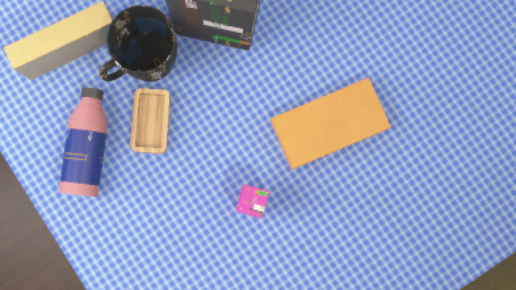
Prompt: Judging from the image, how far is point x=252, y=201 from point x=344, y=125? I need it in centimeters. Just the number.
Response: 18.1

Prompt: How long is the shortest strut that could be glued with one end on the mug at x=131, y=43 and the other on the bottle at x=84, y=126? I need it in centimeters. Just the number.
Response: 1.5

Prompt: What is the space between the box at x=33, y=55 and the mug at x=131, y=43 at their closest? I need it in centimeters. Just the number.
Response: 0.5

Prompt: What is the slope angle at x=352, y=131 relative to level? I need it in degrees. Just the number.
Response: 0

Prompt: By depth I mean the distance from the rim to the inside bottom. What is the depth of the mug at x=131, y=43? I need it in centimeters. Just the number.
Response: 10.3

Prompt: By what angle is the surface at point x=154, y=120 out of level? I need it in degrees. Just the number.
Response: 0

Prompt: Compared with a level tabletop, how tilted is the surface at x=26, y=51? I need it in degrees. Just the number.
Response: 0

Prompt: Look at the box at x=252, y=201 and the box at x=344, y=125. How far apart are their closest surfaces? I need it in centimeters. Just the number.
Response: 4.8

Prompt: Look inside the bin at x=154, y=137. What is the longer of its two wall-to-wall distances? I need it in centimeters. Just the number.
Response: 7.4

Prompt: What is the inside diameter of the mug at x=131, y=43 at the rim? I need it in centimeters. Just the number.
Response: 8.4

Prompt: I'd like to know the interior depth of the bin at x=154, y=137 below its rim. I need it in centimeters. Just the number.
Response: 1.5

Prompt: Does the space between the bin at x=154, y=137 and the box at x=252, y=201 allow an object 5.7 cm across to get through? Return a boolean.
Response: True

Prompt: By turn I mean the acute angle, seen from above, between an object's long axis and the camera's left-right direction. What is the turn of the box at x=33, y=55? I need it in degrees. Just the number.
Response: 26

